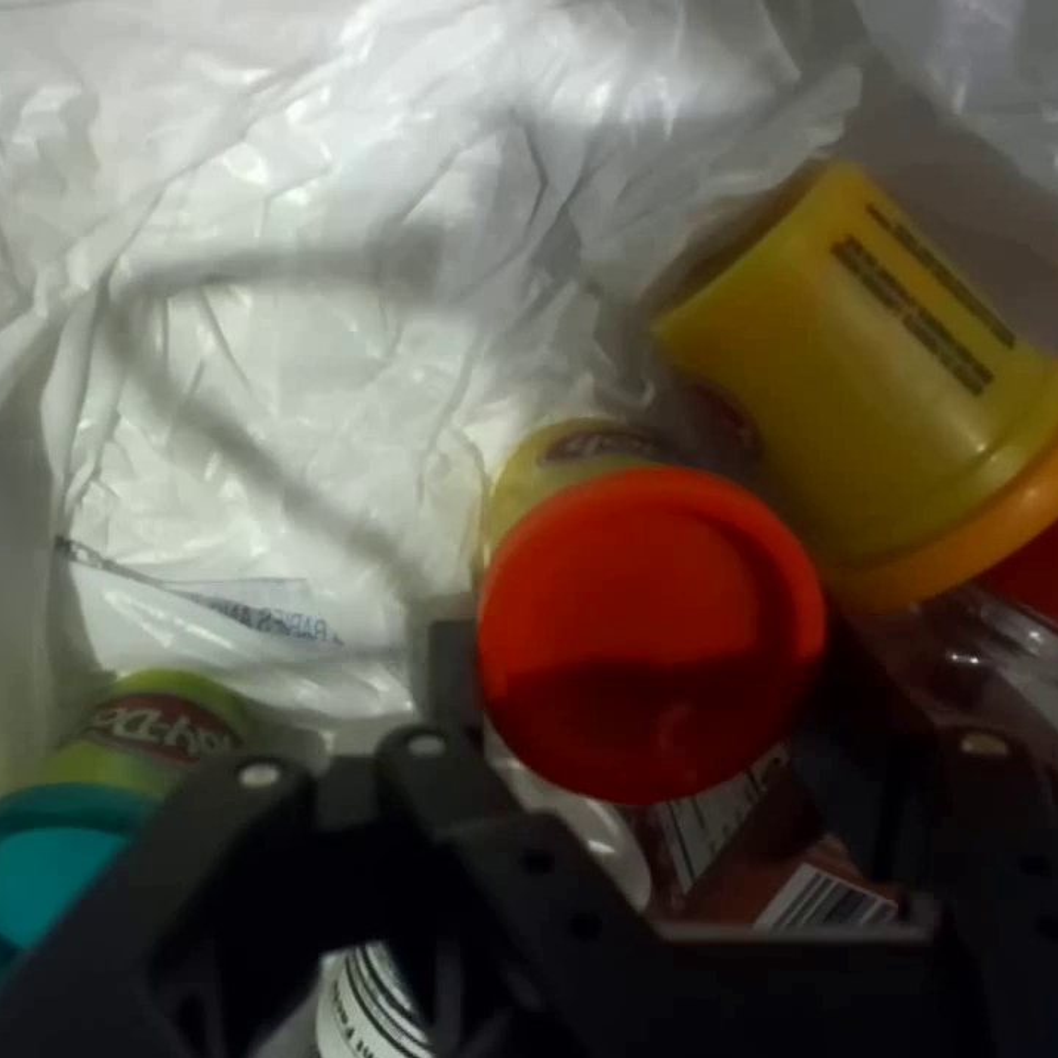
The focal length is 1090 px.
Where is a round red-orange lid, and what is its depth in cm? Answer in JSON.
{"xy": [653, 631], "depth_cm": 15.6}
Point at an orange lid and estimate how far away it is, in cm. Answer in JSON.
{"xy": [1002, 518], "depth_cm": 15.0}
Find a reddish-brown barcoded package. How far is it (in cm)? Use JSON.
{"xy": [767, 857], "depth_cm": 18.5}
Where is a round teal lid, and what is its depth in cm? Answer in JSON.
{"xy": [76, 823], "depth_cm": 17.2}
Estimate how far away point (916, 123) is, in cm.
15.0
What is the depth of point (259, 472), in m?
0.199
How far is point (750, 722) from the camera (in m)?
0.157
